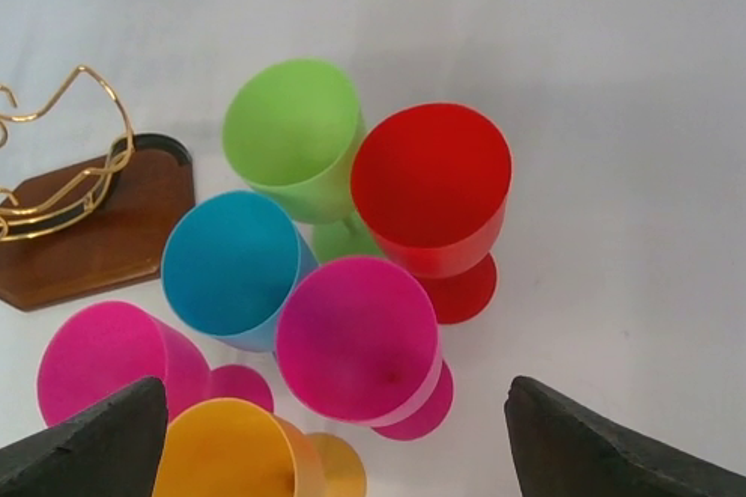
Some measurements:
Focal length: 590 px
Is it true or false that the red cup at <432, 169> lies on the side of the green cup at <295, 131> opposite the left? Answer in JSON.
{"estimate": "true"}
If a tape measure were stretched from the red cup at <432, 169> to the green cup at <295, 131>, which way would it unroll in the image, right or left? Answer in JSON.
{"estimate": "left"}
